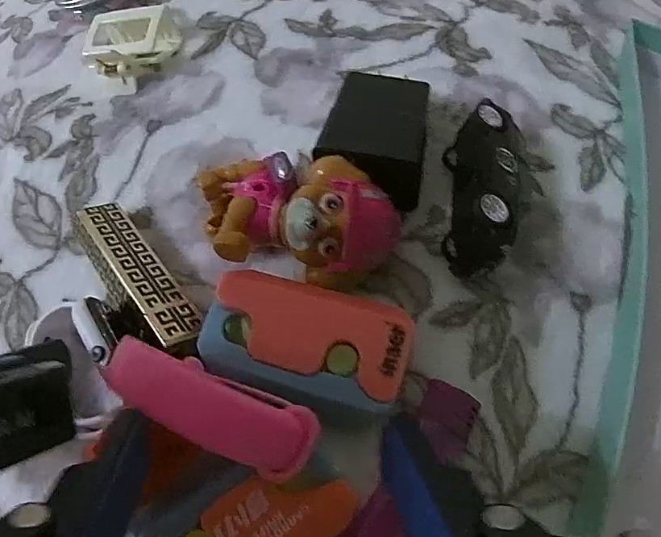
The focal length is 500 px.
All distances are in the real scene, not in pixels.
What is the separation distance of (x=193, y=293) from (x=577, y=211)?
6.45 inches

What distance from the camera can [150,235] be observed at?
8.00 inches

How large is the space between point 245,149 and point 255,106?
0.028m

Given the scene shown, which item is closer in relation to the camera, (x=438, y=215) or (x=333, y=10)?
(x=438, y=215)

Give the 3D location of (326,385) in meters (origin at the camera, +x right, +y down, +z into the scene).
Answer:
(-0.001, 0.036, 0.151)

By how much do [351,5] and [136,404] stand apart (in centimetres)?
24.8

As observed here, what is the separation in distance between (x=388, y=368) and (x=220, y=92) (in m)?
0.167

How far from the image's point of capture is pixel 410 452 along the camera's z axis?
98mm

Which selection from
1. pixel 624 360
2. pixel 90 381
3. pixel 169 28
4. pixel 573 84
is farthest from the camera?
pixel 169 28

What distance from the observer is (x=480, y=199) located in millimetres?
160

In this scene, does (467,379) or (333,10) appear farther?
(333,10)

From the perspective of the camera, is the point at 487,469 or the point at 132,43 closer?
the point at 487,469

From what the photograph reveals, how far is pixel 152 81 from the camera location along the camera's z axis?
25.0 centimetres

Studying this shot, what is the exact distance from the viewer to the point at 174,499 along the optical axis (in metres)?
0.139

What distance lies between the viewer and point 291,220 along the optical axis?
0.544ft

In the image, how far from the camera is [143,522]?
136 mm

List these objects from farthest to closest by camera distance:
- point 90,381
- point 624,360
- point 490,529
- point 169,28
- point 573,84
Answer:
point 169,28, point 573,84, point 90,381, point 624,360, point 490,529

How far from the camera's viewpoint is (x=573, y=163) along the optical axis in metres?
0.204

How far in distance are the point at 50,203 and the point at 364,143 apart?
0.513 ft

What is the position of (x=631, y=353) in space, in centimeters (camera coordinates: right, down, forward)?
(9.9, 2.6, 13.9)

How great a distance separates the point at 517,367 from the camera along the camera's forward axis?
167 millimetres

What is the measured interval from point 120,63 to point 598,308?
257 millimetres

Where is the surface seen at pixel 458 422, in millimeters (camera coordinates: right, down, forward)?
(42, 49, 152)
